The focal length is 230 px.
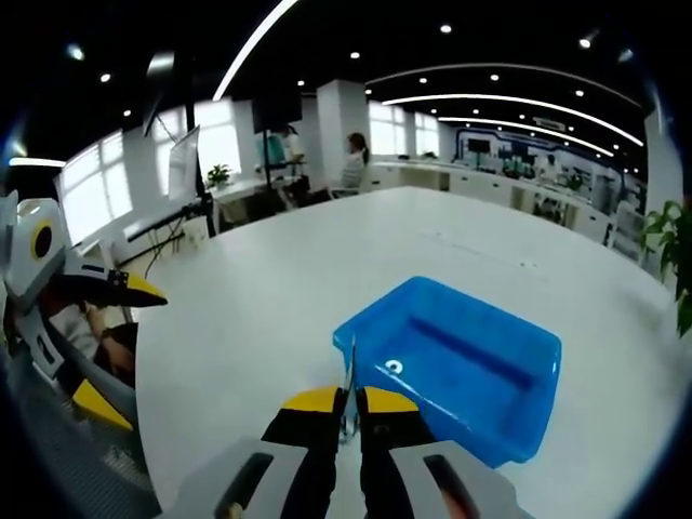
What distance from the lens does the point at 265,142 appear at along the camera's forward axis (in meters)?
1.463

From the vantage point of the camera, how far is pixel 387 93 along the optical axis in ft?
13.093

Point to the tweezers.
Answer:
(353, 368)

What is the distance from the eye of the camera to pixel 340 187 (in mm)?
2091

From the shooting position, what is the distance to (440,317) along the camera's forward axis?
0.720 feet

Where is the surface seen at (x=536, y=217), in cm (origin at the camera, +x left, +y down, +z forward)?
(-71.5, -22.8, 63.0)

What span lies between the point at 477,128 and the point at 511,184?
470.2 cm

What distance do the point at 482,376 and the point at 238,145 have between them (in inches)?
181.97

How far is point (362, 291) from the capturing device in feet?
1.007

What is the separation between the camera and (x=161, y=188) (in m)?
2.748

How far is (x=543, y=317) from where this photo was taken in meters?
0.222

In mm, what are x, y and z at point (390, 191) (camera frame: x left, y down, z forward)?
(-184, -372, 934)

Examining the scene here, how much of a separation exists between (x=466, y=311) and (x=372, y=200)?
0.671 meters

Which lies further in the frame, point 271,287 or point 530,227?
point 530,227

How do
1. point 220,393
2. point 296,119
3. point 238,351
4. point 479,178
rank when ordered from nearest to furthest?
point 220,393 → point 238,351 → point 296,119 → point 479,178

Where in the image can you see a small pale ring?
(393, 368)

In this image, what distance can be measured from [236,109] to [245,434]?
4.770 meters

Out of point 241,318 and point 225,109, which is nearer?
point 241,318

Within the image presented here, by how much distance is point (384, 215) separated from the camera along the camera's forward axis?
24.08 inches
